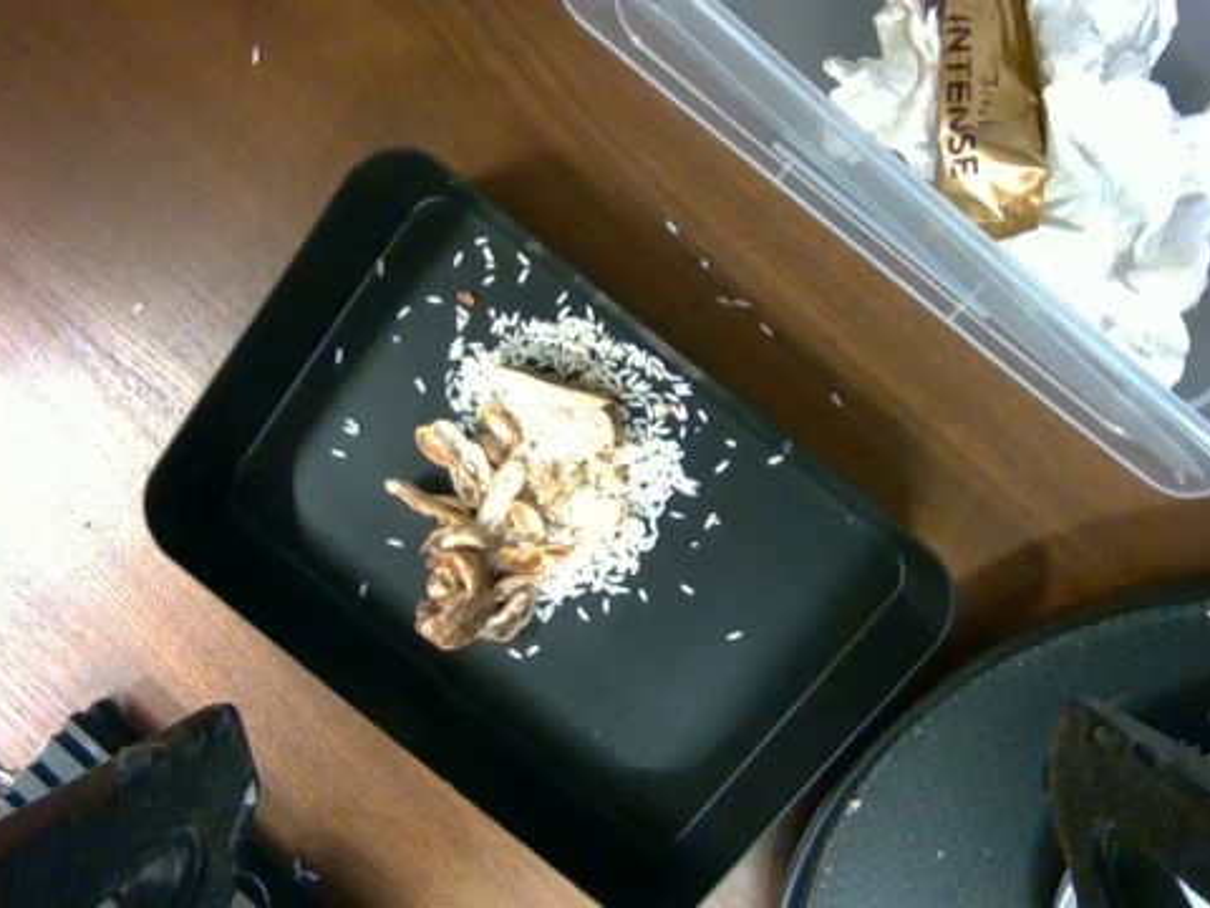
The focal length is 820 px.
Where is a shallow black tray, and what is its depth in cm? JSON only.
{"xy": [636, 742], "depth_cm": 34.6}
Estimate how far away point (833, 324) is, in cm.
32.0
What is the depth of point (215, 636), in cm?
36.4
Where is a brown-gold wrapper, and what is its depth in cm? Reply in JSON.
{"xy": [994, 137], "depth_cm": 27.5}
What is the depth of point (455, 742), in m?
0.342
